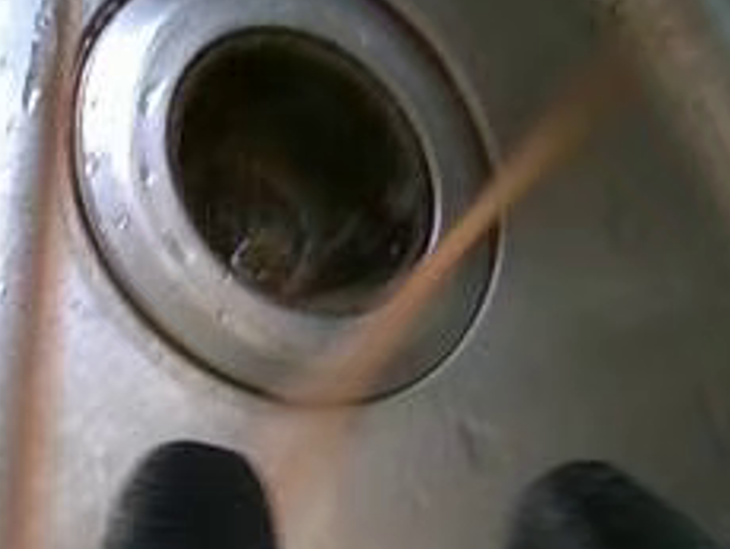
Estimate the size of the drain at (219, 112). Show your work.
Actual size ~ 7.9 cm
Opposite edges: (115, 8), (391, 284)
Apparent size = sqrt((391 - 115)**2 + (284 - 8)**2) = 390 px
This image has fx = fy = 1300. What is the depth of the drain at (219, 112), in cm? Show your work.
Distance = focal length * actual size / apparent size = 1300 * 7.9 / 390 = 26.3 cm
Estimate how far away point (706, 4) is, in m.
0.308
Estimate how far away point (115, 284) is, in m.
0.242
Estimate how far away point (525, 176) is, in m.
0.290
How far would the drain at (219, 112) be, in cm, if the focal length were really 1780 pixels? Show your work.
Distance = focal length * actual size / apparent size = 1780 * 7.9 / 390 = 36.1 cm
